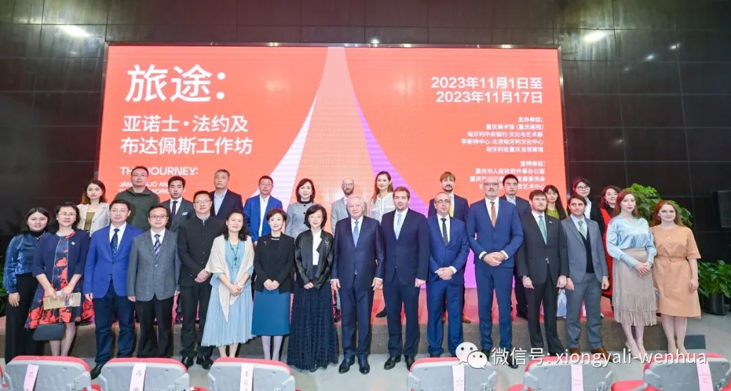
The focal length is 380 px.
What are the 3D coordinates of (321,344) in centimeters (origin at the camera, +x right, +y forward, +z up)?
(-33, 288, -112)

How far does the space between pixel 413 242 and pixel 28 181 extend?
4.93 meters

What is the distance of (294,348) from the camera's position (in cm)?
285

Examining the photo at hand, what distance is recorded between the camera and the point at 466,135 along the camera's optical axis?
186 inches

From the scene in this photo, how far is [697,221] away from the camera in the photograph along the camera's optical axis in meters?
5.05

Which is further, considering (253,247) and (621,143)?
(621,143)

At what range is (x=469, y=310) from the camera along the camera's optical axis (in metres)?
3.77

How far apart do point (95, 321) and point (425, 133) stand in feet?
12.3

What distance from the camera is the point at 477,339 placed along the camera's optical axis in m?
3.29

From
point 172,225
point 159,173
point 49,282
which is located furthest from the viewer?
point 159,173

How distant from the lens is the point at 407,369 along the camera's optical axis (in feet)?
9.49

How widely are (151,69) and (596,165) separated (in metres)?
5.79

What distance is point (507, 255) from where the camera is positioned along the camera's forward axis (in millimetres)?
2932

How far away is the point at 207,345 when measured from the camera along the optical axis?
2730 millimetres

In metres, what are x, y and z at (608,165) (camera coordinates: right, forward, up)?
(3.17, 4.99, 0.40)

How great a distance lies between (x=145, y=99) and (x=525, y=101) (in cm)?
470

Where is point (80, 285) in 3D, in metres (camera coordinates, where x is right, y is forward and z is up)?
(-2.13, 2.86, -0.67)

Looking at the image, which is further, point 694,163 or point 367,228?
point 694,163

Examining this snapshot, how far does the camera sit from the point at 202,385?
269 centimetres

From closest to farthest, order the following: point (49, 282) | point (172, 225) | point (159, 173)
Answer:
point (49, 282) → point (172, 225) → point (159, 173)

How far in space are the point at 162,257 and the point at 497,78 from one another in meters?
4.22

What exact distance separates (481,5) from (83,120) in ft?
17.5

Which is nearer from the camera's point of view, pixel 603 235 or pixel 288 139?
pixel 603 235
